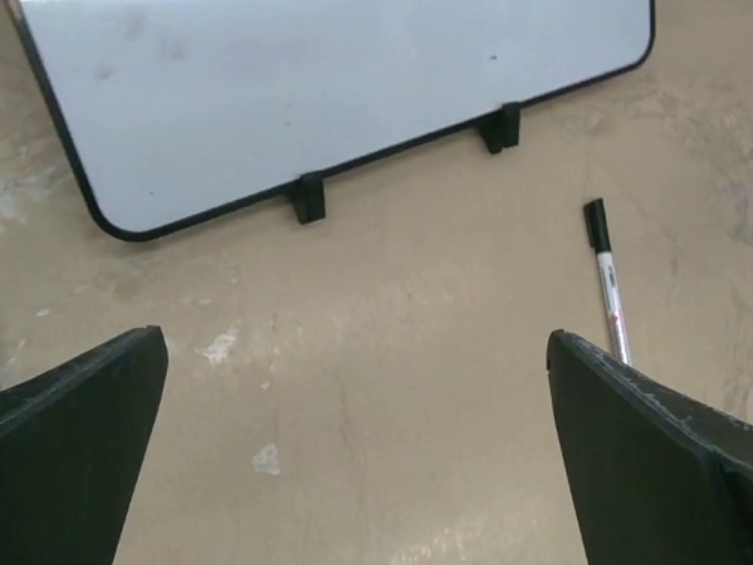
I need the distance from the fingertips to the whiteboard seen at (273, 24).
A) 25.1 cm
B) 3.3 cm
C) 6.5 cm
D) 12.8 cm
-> A
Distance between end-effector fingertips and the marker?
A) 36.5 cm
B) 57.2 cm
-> A
